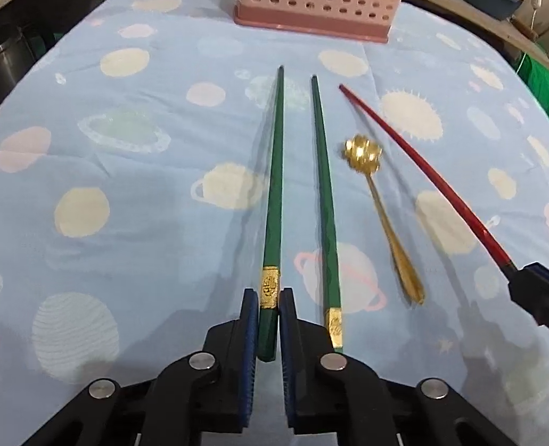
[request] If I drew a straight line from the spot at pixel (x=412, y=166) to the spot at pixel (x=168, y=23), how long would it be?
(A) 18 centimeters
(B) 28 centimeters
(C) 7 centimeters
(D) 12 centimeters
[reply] B
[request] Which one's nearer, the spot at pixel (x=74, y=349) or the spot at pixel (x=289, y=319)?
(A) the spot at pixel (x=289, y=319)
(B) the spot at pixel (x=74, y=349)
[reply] A
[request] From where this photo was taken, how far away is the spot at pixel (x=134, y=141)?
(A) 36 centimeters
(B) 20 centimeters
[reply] B
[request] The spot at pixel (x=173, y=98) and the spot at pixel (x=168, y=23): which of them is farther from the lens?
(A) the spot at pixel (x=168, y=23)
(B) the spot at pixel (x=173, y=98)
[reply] A
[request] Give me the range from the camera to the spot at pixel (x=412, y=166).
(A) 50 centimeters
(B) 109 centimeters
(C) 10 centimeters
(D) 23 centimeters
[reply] D
